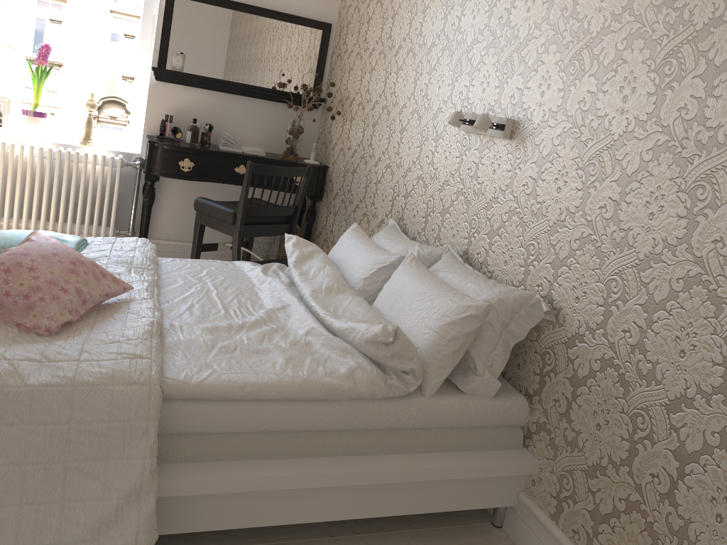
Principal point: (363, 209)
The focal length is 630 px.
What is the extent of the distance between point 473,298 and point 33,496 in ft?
4.21

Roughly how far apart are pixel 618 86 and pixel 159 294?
5.16 ft

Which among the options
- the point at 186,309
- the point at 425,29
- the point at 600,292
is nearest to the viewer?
the point at 600,292

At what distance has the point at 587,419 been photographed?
67.2 inches

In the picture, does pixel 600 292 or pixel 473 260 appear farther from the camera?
pixel 473 260

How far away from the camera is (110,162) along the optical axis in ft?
12.3

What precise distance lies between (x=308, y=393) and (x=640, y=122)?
3.70 feet

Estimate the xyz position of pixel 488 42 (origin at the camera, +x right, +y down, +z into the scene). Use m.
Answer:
(0.48, -0.64, 2.39)

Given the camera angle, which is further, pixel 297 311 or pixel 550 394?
pixel 297 311

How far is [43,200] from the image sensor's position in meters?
3.65

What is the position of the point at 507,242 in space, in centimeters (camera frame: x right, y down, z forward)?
(49, 11, 214)

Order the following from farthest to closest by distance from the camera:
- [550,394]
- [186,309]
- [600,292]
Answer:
[186,309] > [550,394] > [600,292]

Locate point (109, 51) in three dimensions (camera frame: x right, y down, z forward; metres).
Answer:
(-1.51, -0.94, 3.73)

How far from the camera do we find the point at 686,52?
1537 mm

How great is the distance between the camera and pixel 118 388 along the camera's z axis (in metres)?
1.42

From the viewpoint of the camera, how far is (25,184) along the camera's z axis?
11.8 ft

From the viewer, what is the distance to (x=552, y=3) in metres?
2.05

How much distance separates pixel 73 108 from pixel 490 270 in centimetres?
302

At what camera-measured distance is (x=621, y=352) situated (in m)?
1.62

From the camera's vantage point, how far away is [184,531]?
155cm

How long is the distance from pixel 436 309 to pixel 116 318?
92 cm

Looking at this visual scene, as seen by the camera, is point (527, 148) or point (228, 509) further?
point (527, 148)

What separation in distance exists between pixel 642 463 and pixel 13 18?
399cm
